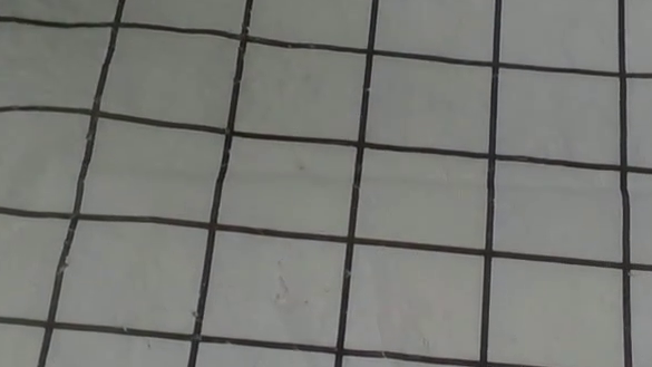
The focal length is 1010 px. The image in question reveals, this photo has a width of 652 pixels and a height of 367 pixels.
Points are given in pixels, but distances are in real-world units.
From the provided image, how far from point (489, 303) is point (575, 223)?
0.044m

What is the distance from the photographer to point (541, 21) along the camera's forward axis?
39.1 cm

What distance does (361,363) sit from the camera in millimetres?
330

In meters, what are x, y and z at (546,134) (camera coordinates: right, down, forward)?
(0.081, -0.018, 0.369)

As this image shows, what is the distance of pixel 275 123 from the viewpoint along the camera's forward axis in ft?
1.217

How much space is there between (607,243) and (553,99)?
0.197 ft

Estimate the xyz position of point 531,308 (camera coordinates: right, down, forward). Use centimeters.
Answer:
(6.9, 4.2, 33.8)

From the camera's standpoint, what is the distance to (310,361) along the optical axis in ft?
1.084

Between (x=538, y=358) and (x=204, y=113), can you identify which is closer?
(x=538, y=358)

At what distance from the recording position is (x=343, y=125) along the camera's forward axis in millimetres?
371

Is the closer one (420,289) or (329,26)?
(420,289)

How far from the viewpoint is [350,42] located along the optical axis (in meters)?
0.387

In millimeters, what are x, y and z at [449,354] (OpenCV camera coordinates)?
(41, 57, 331)

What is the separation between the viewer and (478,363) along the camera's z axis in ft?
1.081

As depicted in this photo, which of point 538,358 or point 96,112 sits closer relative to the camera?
point 538,358

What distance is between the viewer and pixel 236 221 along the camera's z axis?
35.4 cm

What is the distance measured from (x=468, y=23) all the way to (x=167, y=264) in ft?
0.485

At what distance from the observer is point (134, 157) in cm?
36.5

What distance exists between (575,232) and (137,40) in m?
0.177

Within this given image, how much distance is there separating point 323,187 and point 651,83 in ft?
0.429

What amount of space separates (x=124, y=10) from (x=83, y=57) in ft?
0.083
